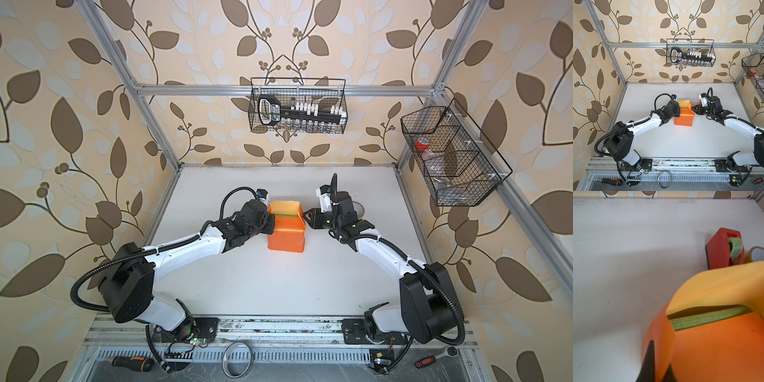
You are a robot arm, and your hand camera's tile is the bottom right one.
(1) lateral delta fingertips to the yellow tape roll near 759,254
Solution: 29 centimeters to the right.
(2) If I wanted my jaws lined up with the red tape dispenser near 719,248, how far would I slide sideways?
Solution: 16 centimeters to the right.
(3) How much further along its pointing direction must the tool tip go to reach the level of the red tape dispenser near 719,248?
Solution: About 22 centimeters.
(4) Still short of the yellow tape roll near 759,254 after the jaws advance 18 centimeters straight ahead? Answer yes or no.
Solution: Yes.
